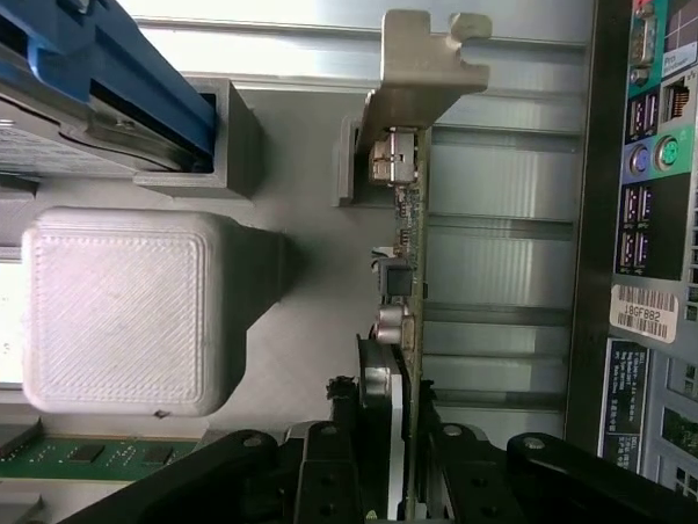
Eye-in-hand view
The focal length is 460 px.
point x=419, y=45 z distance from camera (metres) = 0.079
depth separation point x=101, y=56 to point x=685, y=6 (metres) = 0.074
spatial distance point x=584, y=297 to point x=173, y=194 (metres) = 0.176
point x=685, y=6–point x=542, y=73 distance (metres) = 0.054
